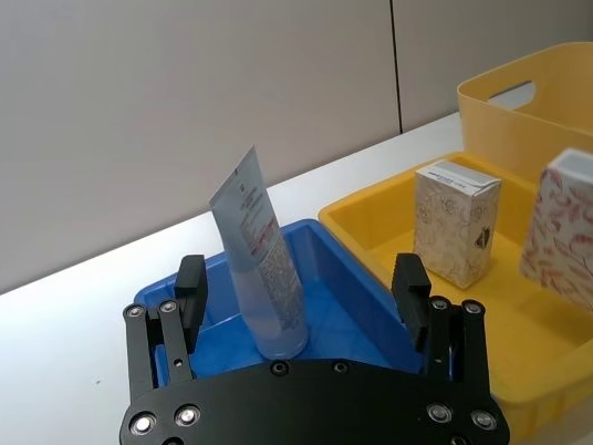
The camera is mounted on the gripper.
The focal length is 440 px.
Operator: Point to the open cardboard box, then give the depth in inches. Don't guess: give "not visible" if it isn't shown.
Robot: not visible
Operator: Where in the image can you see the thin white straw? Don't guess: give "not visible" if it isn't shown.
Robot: not visible
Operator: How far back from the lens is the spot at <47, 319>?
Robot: 16.5 in.
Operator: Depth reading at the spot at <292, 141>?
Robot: 22.2 in.
